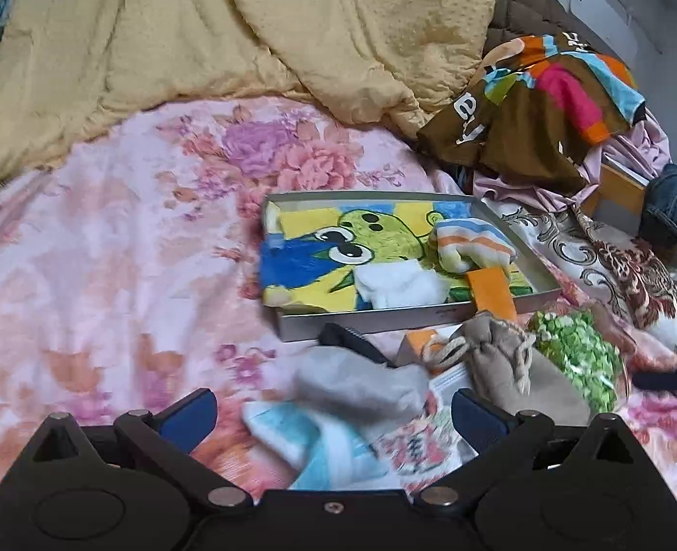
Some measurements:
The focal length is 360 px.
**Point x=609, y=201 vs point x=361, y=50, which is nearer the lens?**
point x=609, y=201

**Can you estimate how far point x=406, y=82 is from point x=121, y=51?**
approx. 588 mm

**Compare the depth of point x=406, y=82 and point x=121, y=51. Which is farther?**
point x=406, y=82

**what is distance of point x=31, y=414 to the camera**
approx. 142 mm

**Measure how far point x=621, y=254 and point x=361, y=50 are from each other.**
approx. 709 mm

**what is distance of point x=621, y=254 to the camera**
approx. 428 mm

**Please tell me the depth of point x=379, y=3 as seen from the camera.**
approx. 747 mm

